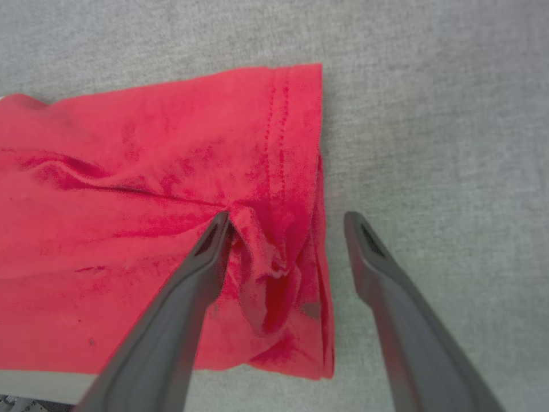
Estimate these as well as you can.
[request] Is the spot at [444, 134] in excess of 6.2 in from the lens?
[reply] no
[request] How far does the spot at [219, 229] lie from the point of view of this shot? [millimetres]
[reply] 97 mm
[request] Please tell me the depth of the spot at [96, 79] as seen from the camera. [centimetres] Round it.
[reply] 13 cm
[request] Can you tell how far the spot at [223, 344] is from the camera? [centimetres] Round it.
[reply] 13 cm
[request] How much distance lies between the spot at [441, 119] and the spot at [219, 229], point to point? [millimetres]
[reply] 93 mm
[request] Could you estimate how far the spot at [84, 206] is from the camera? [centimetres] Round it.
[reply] 13 cm
